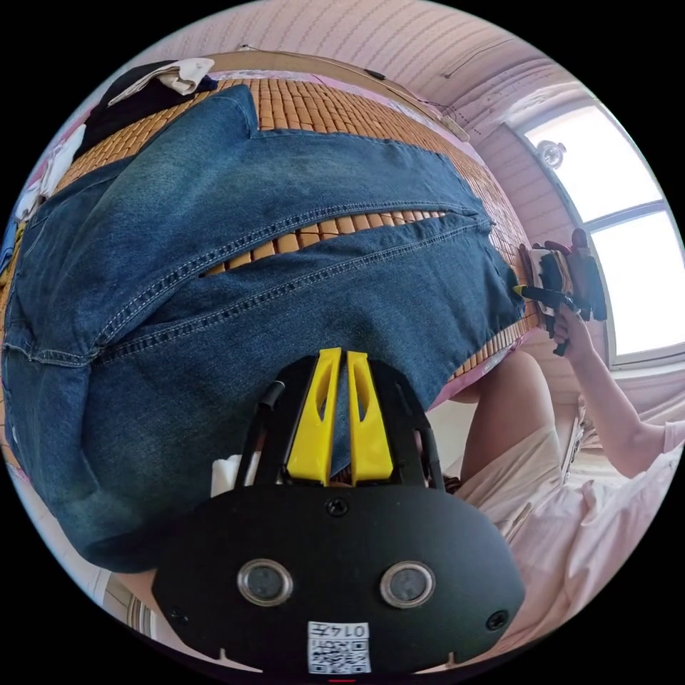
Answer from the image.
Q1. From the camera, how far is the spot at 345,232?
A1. 6.4 inches

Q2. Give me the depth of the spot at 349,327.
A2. 5.9 inches

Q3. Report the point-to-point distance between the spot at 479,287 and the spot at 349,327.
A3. 9.1 inches

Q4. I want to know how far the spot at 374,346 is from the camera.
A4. 6.2 inches

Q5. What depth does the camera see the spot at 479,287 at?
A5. 9.9 inches

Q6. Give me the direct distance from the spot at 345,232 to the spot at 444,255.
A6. 5.4 inches

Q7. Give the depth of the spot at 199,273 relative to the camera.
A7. 4.1 inches

